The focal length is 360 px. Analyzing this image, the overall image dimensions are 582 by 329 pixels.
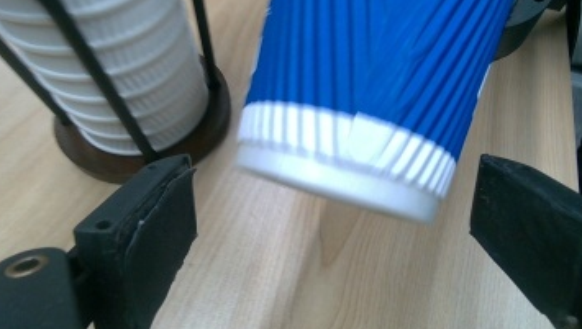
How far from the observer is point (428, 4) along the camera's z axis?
2.83 inches

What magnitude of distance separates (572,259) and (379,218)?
134mm

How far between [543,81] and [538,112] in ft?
0.110

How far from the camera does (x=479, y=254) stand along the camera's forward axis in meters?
0.187

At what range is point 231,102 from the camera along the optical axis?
0.242m

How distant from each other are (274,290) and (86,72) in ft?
0.431

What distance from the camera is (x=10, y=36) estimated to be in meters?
0.141

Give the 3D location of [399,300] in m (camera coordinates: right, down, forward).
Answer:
(0.053, 0.067, 0.175)

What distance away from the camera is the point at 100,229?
63 mm

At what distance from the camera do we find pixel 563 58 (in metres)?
0.270

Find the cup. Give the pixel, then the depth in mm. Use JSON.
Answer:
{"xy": [376, 63], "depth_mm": 73}

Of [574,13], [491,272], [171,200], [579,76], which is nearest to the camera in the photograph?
[171,200]

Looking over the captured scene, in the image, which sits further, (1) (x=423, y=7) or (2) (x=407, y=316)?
(2) (x=407, y=316)

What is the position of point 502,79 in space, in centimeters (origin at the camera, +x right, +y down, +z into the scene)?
(15.6, -6.3, 25.6)

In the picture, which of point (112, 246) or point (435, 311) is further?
point (435, 311)

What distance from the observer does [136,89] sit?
0.543 feet

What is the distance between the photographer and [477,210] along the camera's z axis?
3.69 inches

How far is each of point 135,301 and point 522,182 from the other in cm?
8.4
